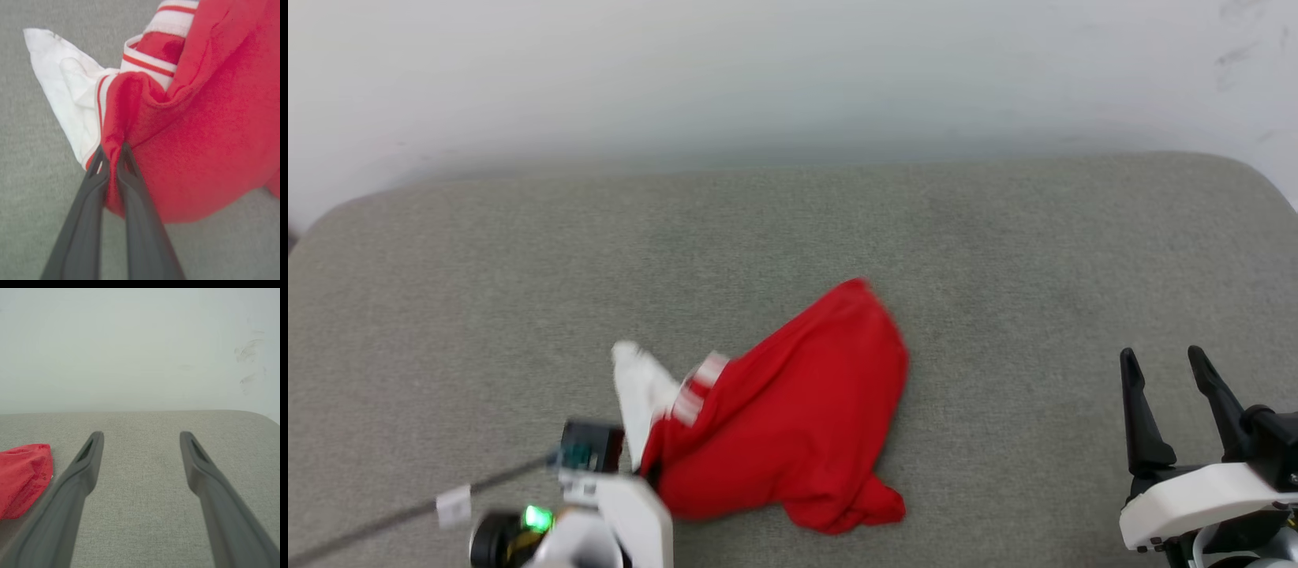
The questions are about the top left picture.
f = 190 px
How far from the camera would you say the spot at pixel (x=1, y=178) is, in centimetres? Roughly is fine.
About 12 cm.
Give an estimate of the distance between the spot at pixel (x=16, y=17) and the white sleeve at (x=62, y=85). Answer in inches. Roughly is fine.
About 4 in, straight-line.
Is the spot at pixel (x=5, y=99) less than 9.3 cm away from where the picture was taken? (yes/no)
No
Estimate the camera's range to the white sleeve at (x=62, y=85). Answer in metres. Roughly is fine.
It's 0.14 m away.
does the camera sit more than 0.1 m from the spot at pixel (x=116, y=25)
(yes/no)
Yes
